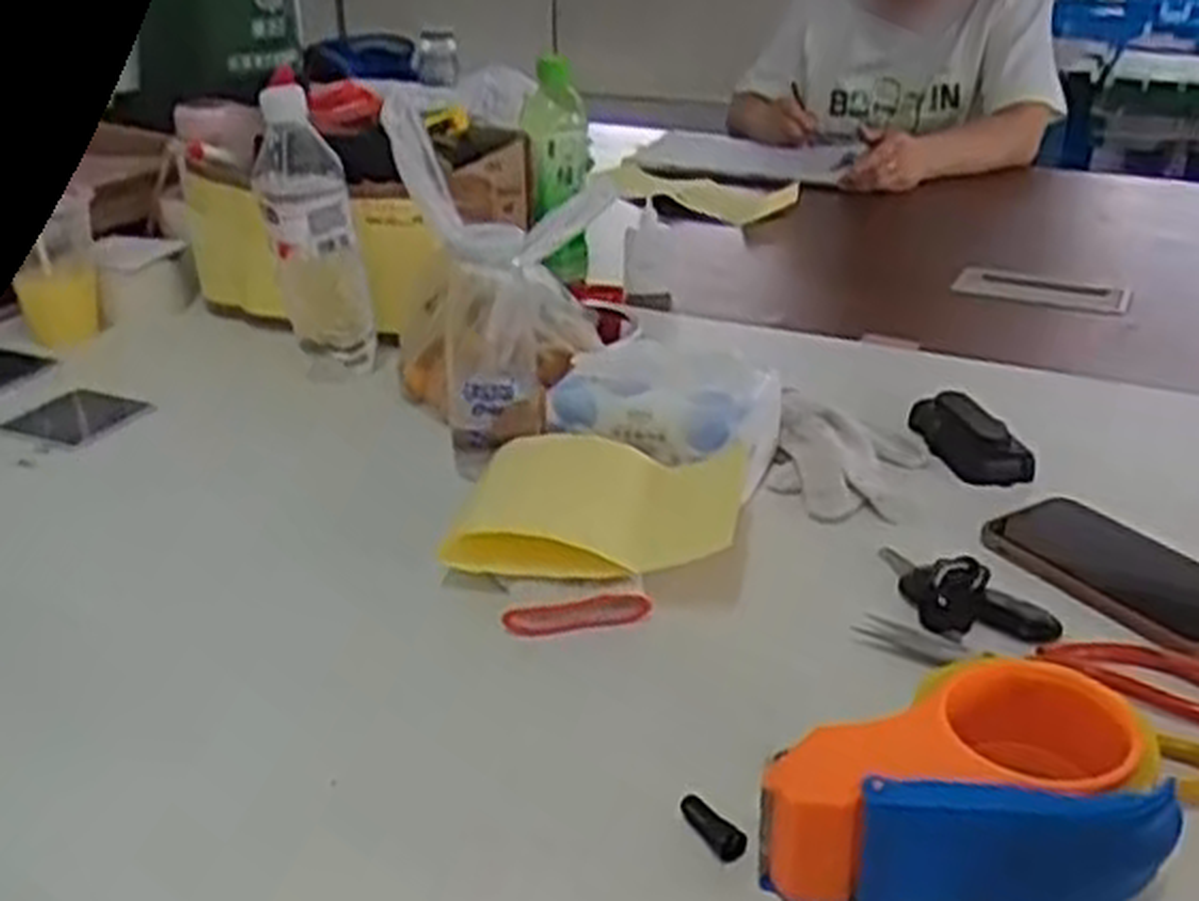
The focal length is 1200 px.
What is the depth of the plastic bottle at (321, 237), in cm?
93.1
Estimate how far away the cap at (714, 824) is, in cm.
50.8
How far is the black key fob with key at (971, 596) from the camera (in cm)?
65.7
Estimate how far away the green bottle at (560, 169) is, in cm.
113.4
